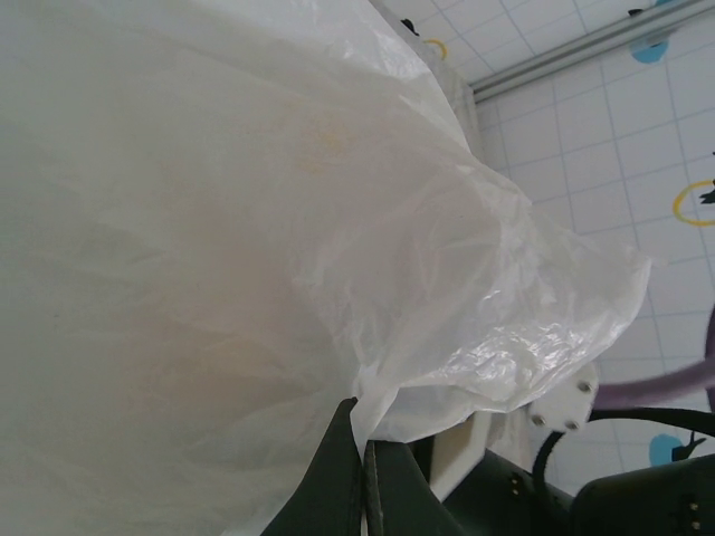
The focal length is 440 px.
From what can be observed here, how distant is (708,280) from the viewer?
628 mm

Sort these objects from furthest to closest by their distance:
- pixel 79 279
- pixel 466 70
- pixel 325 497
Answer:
pixel 466 70
pixel 79 279
pixel 325 497

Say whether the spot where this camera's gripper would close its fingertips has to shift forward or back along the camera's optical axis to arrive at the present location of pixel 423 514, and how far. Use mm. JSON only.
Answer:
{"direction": "back", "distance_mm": 42}

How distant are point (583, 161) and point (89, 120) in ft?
2.388

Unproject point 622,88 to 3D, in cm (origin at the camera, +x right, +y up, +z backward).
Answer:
(42.7, 29.0, -69.4)

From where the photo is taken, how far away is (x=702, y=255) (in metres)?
0.633

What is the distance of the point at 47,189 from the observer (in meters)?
0.202

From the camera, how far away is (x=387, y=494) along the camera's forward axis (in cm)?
5.8

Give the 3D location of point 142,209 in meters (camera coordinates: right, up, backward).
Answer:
(-0.112, 0.032, -0.228)

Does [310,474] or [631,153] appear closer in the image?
[310,474]

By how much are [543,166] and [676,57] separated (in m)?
0.236

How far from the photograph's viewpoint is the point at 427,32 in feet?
2.121

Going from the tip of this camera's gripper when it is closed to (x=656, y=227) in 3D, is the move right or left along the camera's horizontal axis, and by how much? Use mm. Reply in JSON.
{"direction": "right", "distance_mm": 459}

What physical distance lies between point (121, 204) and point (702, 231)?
29.52 inches

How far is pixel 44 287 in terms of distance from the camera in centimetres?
19.5

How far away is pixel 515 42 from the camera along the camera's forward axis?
700 millimetres

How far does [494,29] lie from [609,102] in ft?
0.745

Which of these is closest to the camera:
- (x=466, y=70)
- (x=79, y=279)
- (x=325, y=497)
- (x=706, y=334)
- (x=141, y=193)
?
(x=325, y=497)

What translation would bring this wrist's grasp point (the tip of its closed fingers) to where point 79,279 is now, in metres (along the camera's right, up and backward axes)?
(-0.133, 0.028, -0.111)

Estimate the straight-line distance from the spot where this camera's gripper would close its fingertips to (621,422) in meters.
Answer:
0.749

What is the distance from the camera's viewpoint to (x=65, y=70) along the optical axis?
0.214 meters

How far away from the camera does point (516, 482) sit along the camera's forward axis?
17.9cm

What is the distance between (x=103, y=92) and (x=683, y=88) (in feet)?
2.540

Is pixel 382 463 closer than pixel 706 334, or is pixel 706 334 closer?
pixel 382 463

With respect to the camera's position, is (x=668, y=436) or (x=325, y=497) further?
(x=668, y=436)

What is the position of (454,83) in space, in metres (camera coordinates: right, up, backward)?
(0.161, 0.307, -0.717)
